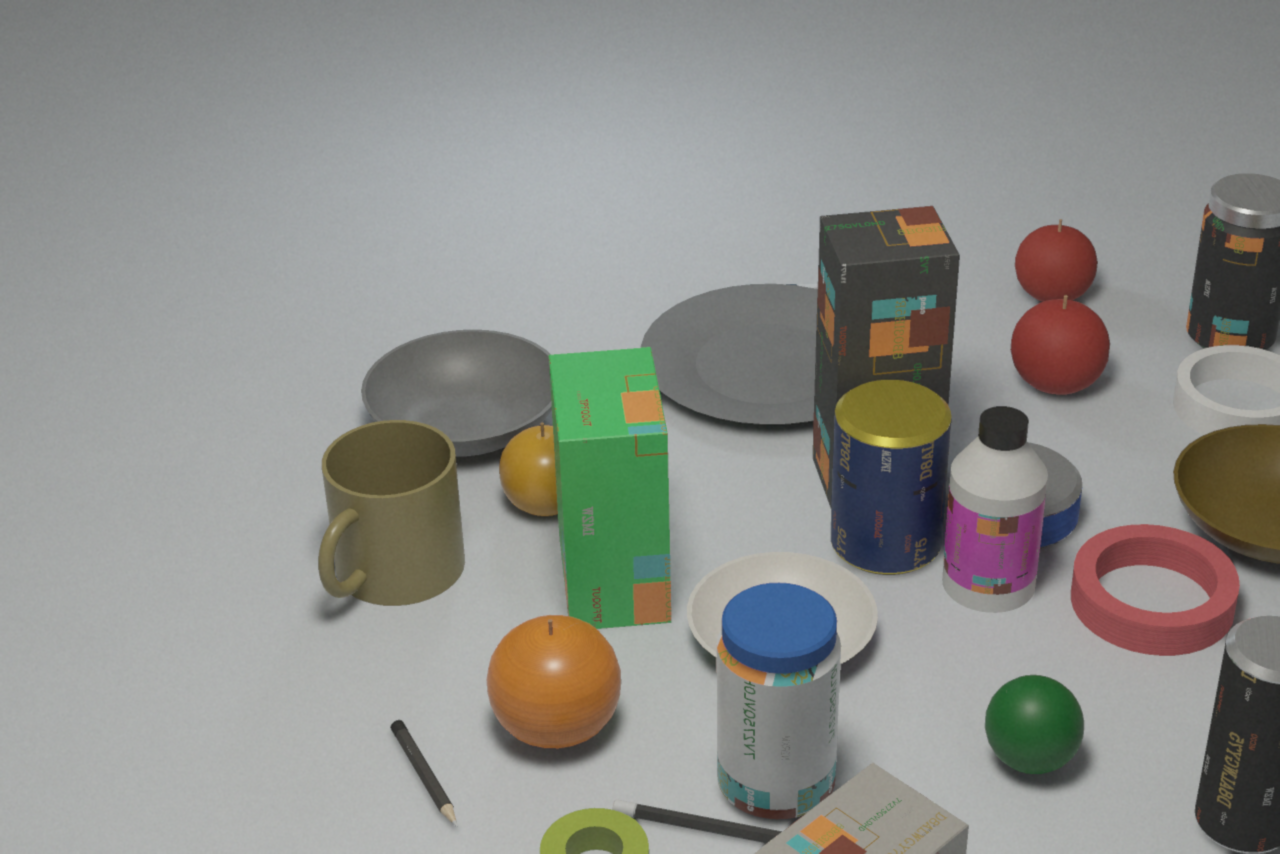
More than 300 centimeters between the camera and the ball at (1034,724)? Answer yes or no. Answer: no
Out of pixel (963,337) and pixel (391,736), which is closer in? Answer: pixel (391,736)
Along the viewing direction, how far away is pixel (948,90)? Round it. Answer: 192 centimeters
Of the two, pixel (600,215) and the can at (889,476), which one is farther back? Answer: pixel (600,215)
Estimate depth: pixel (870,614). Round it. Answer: 127 centimeters
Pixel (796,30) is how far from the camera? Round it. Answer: 204 centimeters
